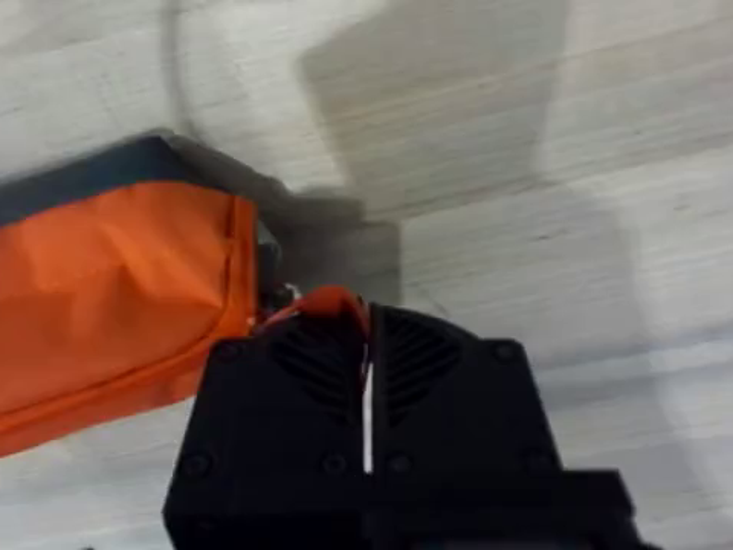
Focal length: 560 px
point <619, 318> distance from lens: 9.5in
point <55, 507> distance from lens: 11.8in
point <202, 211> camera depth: 8.0in
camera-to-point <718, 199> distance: 8.4in
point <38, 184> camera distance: 8.2in
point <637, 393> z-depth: 10.2in
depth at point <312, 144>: 8.0in
